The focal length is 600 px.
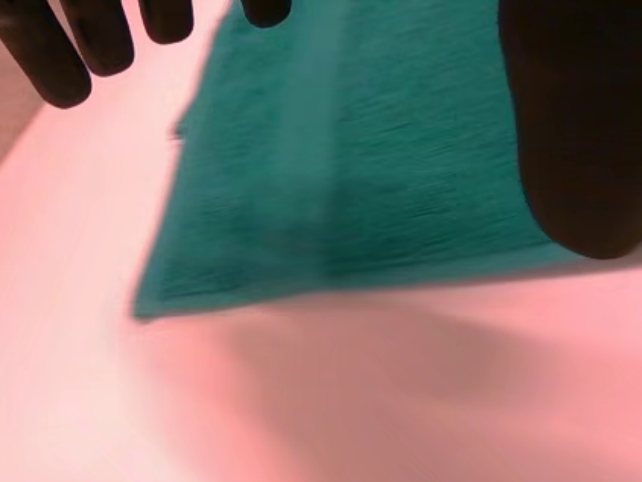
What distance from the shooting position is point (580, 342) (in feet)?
0.576

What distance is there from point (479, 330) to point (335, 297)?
53 mm

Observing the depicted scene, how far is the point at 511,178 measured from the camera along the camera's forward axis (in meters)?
0.199

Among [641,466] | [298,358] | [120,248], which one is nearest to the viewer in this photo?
[641,466]

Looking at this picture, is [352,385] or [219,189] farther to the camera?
[219,189]

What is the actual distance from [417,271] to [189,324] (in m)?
0.109

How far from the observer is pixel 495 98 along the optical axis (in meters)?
0.215

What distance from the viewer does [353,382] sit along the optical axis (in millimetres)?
204

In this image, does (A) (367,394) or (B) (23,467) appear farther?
(B) (23,467)

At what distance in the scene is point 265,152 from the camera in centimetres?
27.9

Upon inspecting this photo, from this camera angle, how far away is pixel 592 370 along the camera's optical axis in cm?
17.1

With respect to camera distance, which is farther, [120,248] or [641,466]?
[120,248]

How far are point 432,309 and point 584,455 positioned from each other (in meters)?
0.060

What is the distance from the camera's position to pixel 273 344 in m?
0.229

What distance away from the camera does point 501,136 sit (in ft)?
0.681

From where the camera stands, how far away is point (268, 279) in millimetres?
241

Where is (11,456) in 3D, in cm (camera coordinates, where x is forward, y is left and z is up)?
(28.8, 15.3, -10.7)

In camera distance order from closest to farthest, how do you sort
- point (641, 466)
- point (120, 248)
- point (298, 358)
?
1. point (641, 466)
2. point (298, 358)
3. point (120, 248)

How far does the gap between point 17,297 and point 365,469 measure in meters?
0.286

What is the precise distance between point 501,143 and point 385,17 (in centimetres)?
10.2

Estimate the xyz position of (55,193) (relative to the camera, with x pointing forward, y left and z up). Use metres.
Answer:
(0.432, 0.200, 0.035)

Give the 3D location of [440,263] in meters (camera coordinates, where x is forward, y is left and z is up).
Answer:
(0.202, -0.039, -0.007)

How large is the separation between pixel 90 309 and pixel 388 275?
0.183 m
